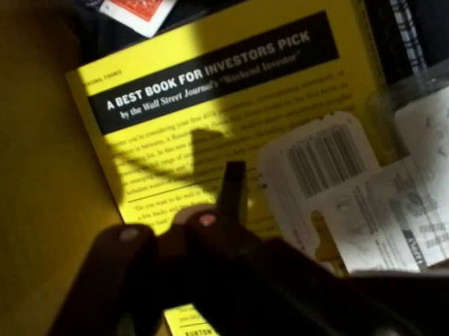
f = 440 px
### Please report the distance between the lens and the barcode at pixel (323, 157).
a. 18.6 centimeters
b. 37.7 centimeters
a

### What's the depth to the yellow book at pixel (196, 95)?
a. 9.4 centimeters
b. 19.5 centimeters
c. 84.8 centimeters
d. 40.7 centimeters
b

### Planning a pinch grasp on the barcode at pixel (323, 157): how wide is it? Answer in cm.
2.9 centimeters

